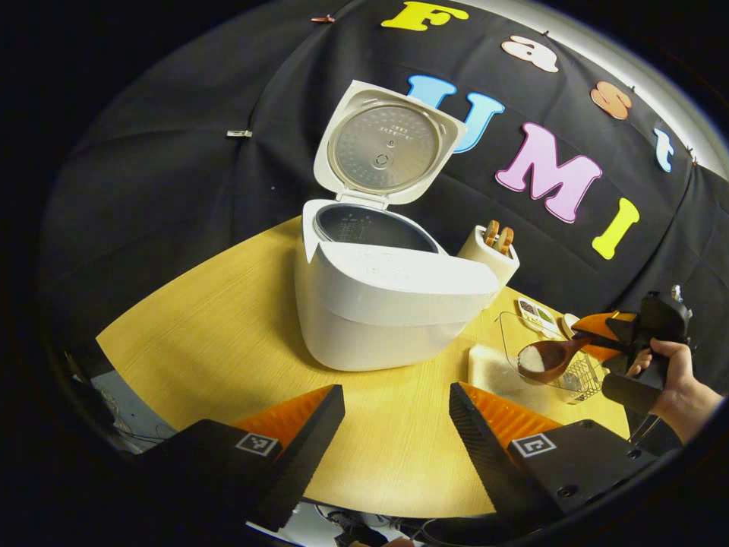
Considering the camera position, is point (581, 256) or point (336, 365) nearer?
point (336, 365)

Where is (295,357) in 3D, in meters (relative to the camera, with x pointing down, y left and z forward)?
(0.130, 0.099, 0.310)

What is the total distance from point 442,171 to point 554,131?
0.460 metres

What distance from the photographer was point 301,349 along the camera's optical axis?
0.326 metres

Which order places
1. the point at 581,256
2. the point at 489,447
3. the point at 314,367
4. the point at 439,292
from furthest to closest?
the point at 581,256, the point at 314,367, the point at 439,292, the point at 489,447

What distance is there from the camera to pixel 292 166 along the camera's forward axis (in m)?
0.785

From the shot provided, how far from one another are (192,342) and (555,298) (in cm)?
114.1

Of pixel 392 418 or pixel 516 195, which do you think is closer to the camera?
pixel 392 418

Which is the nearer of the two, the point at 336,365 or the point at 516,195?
the point at 336,365

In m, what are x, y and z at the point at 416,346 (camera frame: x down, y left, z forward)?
(0.102, -0.063, 0.284)

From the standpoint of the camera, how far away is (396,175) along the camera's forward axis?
1.417 ft

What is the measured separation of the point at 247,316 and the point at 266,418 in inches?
11.02

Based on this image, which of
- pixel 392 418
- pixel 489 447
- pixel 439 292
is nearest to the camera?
pixel 489 447

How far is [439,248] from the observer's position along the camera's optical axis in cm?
40.2

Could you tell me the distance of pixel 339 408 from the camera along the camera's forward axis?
13.4cm

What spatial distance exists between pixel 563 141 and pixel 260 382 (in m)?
1.056

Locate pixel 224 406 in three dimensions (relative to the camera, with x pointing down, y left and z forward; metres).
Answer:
(0.171, 0.172, 0.209)

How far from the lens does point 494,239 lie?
0.531 metres

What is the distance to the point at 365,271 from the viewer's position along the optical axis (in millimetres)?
209

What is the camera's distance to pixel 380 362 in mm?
295

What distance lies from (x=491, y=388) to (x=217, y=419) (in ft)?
1.317

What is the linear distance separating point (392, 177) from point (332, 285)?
32.4 cm

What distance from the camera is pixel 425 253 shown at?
0.831 ft
